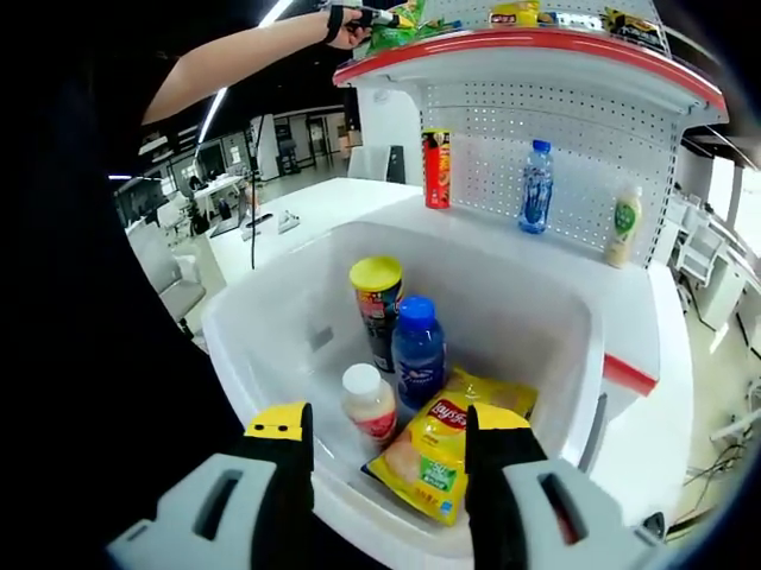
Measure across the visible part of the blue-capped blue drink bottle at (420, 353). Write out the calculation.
True size ≈ 6.3 cm
Opposite edges: (392, 353), (445, 353)
Size in pixels = 445 - 392 = 53 px
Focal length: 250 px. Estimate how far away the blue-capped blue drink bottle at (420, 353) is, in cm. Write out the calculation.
Distance from the camera = focal length · true size / size in pixels = 250 · 6.3 / 53 = 29.7 cm
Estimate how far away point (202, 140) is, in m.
4.40
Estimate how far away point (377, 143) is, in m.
3.09
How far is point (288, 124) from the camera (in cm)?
545.1
